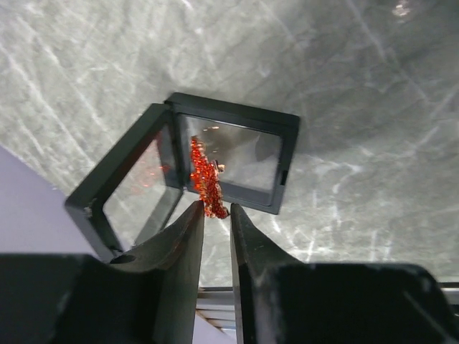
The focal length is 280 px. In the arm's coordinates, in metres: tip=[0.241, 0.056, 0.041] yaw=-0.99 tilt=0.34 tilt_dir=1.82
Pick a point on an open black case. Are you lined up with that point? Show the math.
Open black case: at (229, 110)
Going straight down, the gripper lands at: (236, 168)
Offset right in the image ≈ -0.003 m
Offset up in the image ≈ 0.043 m
Image right, in the arm's axes = (cos(yaw), sin(yaw)) = (cos(-0.99), sin(-0.99)) = (0.549, -0.836)
Image up, in the arm's axes = (-sin(yaw), cos(yaw)) = (0.836, 0.549)
Move = offset right × image right + offset up × image up = -0.003 × (0.549, -0.836) + 0.043 × (0.836, 0.549) = (0.034, 0.026) m
Target = tip + move = (0.241, 0.056) + (0.034, 0.026) = (0.275, 0.082) m
Distance to move = √(0.034² + 0.026²) = 0.043 m
Lined up (within 0.02 m)? 0.043 ≥ 0.02, so no
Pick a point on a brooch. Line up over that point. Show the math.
Brooch: at (204, 172)
Going straight down, the gripper lands at: (236, 168)
Offset right in the image ≈ -0.011 m
Offset up in the image ≈ 0.014 m
Image right, in the arm's axes = (cos(yaw), sin(yaw)) = (cos(-0.99), sin(-0.99)) = (0.549, -0.836)
Image up, in the arm's axes = (-sin(yaw), cos(yaw)) = (0.836, 0.549)
Move = offset right × image right + offset up × image up = -0.011 × (0.549, -0.836) + 0.014 × (0.836, 0.549) = (0.006, 0.017) m
Target = tip + move = (0.241, 0.056) + (0.006, 0.017) = (0.247, 0.073) m
Distance to move = √(0.006² + 0.017²) = 0.018 m
Lined up before moving (within 0.02 m)? 0.018 < 0.02, so yes
